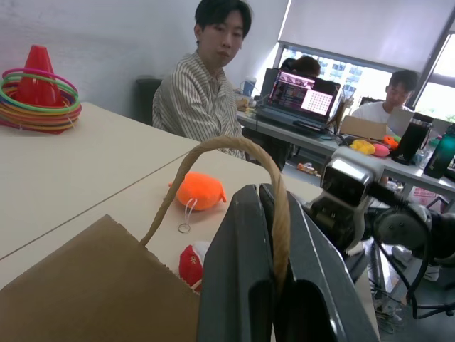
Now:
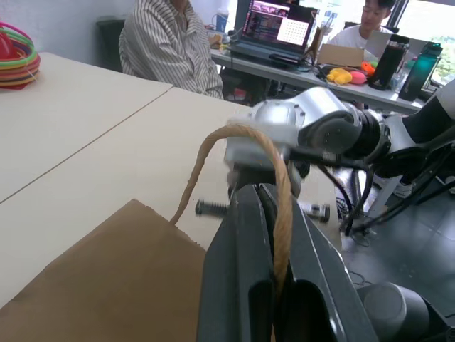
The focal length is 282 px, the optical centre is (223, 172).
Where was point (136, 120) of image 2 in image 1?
[161, 173]
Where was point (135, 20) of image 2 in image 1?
[172, 80]
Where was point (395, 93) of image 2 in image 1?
[420, 169]
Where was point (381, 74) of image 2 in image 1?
[404, 149]
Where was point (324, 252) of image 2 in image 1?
on the gripper
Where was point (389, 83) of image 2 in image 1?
[413, 158]
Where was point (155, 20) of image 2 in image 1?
[190, 82]
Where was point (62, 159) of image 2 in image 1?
[85, 207]
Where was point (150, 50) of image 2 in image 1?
[182, 108]
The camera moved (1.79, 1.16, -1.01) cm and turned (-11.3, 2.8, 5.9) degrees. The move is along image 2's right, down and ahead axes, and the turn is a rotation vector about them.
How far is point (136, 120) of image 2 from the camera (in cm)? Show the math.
In image 1: (161, 173)
Lens distortion: small
With the camera's turn undone = (161, 173) rotated by (11.3, -2.8, -5.9) degrees = (143, 124)
Shift in x = 143 − 136 = 7 px, too small to triangulate
Estimated depth ≈ 56.8 cm
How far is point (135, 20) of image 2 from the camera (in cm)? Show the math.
In image 1: (172, 80)
Lens distortion: small
With the camera's turn undone = (172, 80) rotated by (11.3, -2.8, -5.9) degrees = (139, 19)
Shift in x = 139 − 135 = 4 px, too small to triangulate
Estimated depth ≈ 104.8 cm
